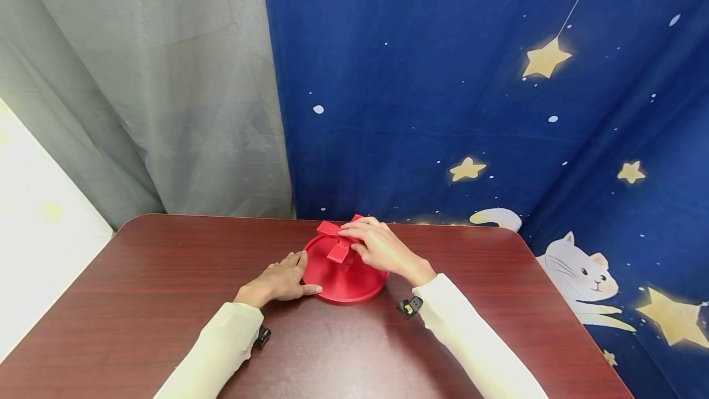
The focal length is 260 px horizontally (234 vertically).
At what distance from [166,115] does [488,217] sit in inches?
30.33

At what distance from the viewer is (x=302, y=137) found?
0.49 meters

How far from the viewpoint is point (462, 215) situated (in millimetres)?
698

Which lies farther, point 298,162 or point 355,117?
point 298,162

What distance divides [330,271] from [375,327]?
150 mm

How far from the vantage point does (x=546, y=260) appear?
2.076ft

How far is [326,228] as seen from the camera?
1.684ft

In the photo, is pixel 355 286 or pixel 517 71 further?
pixel 355 286

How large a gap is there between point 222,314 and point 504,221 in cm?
70.4

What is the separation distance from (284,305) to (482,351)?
35.0 cm

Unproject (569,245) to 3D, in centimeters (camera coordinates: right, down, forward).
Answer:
(45.2, 11.3, 56.7)

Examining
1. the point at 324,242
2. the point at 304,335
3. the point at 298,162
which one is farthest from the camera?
the point at 324,242

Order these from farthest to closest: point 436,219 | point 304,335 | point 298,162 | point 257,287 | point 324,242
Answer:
point 436,219
point 324,242
point 298,162
point 304,335
point 257,287

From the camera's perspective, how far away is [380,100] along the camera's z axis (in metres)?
0.45

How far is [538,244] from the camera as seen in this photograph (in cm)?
67.6

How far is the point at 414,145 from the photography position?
1.693 feet

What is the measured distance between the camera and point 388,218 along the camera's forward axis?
2.245ft

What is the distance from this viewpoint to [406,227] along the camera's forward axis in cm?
70.2

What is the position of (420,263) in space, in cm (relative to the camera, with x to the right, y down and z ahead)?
(9.4, 11.4, 41.7)

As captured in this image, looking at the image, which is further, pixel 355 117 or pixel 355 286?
pixel 355 286

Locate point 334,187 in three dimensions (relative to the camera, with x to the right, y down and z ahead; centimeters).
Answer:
(-6.1, -2.9, 59.2)

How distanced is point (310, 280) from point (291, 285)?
9.0 cm

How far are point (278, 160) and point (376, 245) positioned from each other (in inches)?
11.00
